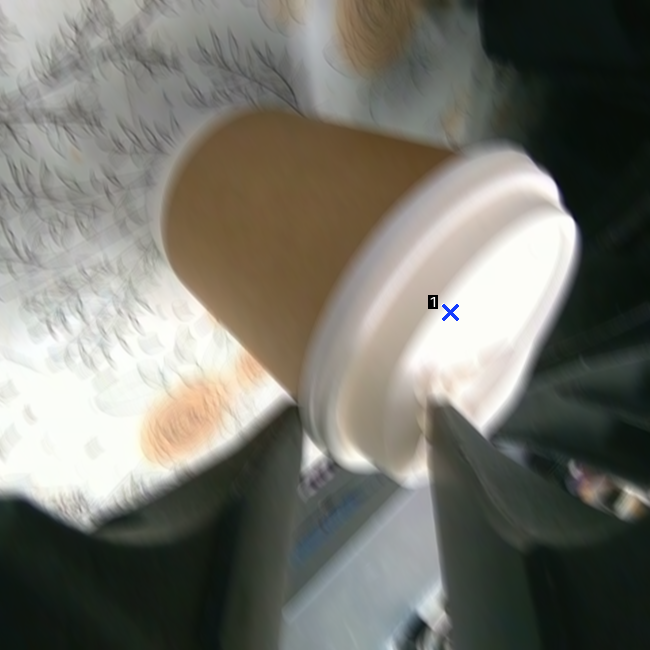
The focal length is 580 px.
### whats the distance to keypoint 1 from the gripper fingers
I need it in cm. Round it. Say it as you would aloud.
Four centimetres

